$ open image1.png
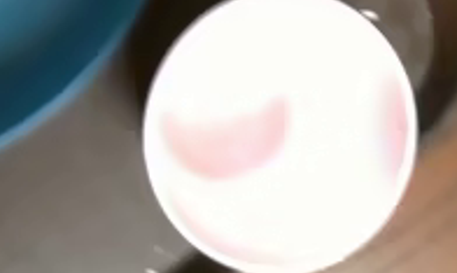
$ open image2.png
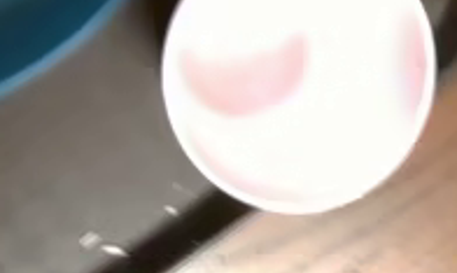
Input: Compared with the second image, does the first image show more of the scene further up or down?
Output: Up.
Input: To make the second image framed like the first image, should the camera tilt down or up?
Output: Up.
